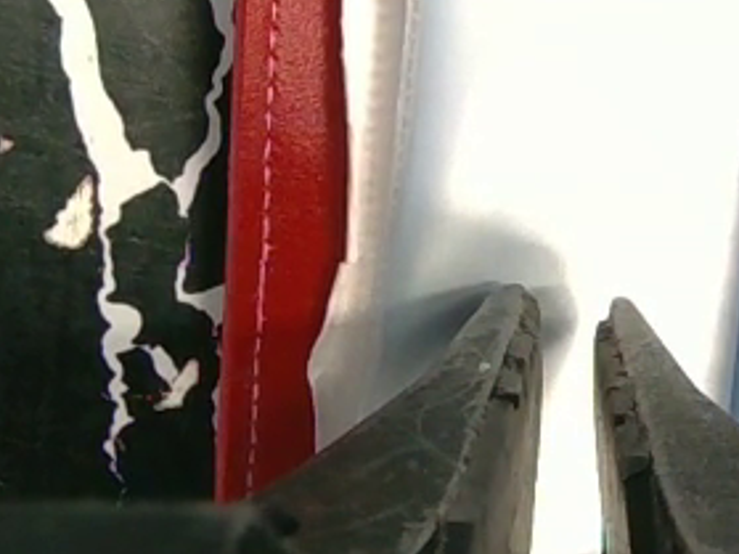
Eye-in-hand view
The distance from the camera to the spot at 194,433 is 142 millimeters.
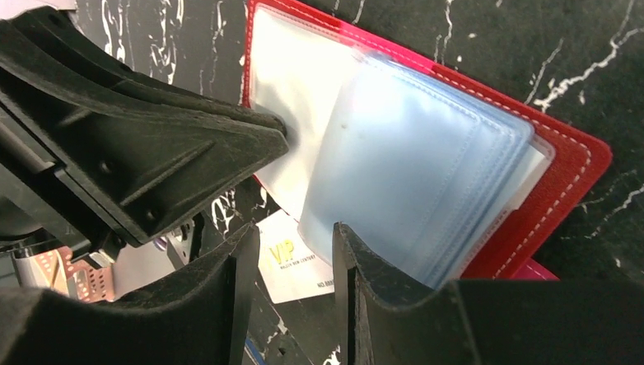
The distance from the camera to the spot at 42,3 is 456 millimeters.
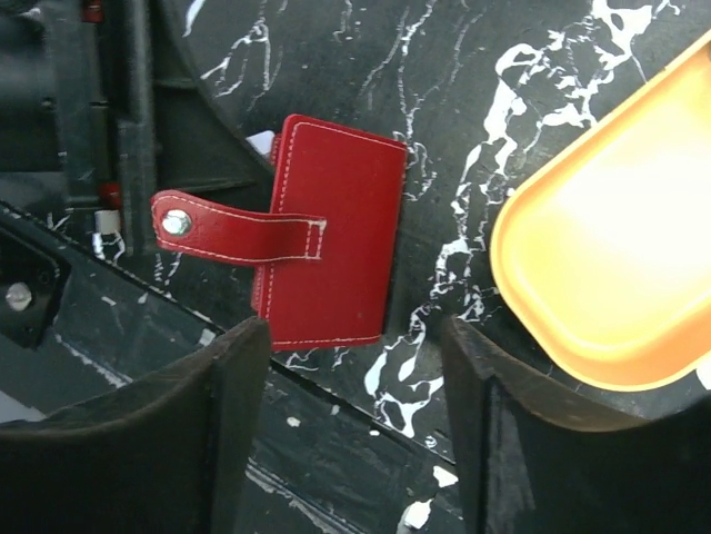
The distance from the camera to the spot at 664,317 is 221 millimeters.
